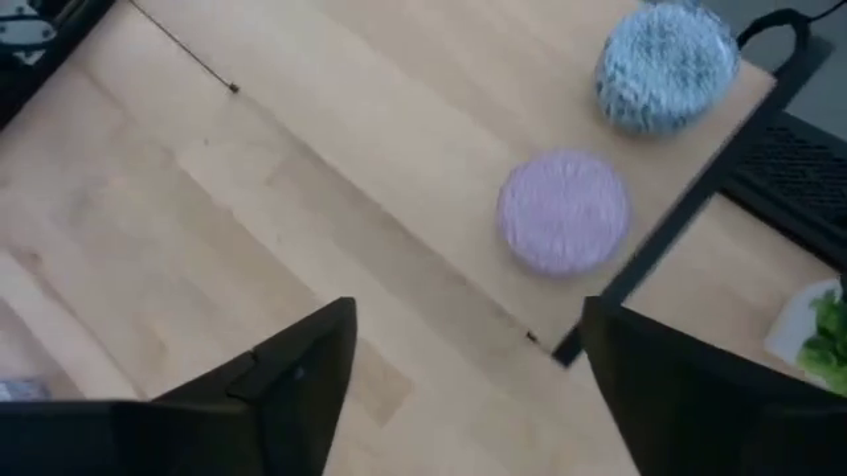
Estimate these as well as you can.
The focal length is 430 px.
Is nudging the blue puck at pixel x=667, y=66 to the left in the camera frame the way to close the gap between it and the gripper?
yes
Which direction, right or left, would a camera pan that heads toward the lavender puck at pixel x=563, y=210?
right
With y growing downward, would a filter keeping objects whose y is smaller than the y of the lavender puck at pixel x=563, y=210 keep the blue puck at pixel x=667, y=66?
yes
